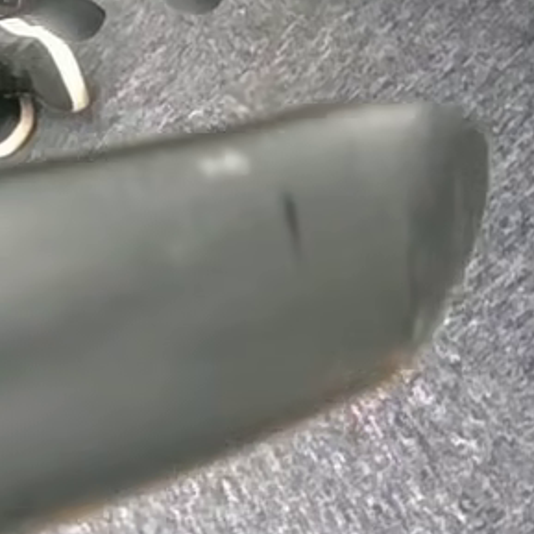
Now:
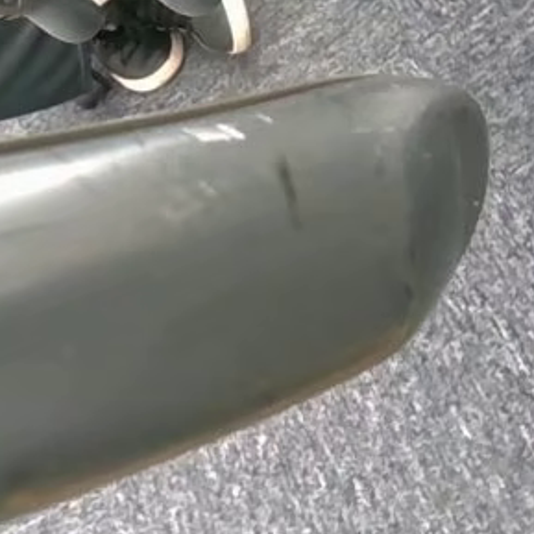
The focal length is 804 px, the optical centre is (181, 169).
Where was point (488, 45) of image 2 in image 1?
[291, 74]
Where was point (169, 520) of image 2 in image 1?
out of view
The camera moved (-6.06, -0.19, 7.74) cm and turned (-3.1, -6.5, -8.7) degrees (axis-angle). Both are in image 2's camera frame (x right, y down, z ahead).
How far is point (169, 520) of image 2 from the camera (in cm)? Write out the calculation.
Match in image 1: out of view, so can't triangulate
Estimated depth ~ 71.0 cm
